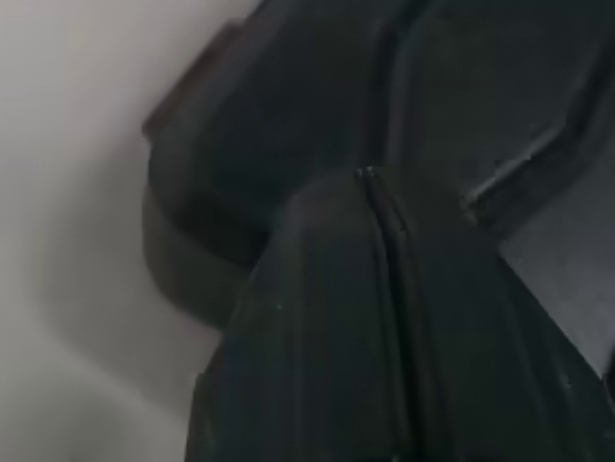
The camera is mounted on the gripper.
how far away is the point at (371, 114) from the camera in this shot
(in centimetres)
13.0 cm
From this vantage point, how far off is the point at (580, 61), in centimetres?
14.3 cm
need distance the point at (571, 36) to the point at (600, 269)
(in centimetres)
4.0 cm
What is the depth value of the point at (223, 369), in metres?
0.067 m
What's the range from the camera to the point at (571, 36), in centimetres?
14.5 cm
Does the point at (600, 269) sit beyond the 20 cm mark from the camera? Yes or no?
no
